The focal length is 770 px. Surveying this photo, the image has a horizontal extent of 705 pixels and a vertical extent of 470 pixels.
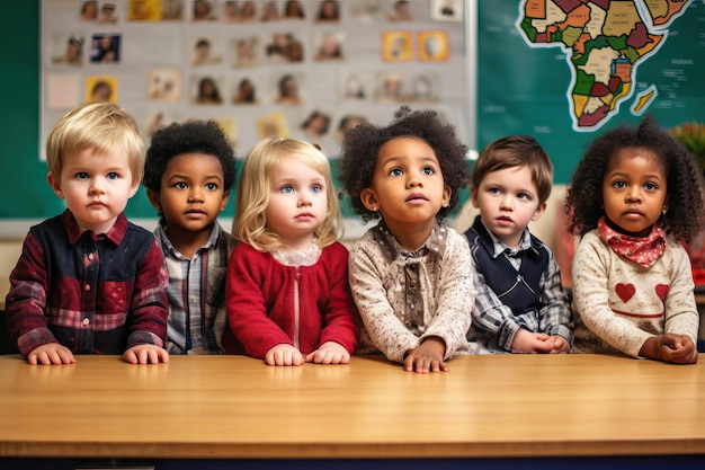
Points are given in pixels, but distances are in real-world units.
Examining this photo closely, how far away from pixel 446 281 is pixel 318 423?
685 millimetres

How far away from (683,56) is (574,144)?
2.18 ft

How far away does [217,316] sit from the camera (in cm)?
189

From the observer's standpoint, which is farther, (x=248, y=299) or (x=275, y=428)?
(x=248, y=299)

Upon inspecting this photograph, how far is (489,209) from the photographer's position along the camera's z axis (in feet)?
6.61

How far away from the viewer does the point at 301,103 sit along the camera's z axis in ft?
11.9

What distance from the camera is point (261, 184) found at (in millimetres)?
1798

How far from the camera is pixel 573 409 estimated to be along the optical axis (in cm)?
119

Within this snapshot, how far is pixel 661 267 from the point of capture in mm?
1817

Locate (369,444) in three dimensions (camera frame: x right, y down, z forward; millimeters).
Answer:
(23, 277, 1021)

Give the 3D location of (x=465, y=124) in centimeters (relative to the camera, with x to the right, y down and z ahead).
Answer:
(53, -52, 360)

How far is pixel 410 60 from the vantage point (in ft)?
11.8

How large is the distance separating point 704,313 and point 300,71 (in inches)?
80.7

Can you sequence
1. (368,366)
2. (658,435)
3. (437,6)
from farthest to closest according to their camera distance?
1. (437,6)
2. (368,366)
3. (658,435)

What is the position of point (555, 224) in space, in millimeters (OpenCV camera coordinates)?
(787, -39, 2984)

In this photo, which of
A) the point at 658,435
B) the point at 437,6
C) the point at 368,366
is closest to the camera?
the point at 658,435

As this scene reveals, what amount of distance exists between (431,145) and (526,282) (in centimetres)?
49

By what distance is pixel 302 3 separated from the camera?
11.8 feet

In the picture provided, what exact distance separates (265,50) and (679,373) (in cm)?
263

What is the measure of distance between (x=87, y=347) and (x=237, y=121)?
2105mm

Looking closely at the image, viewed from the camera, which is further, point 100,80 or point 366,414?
point 100,80

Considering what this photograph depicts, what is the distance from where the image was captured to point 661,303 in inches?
71.4
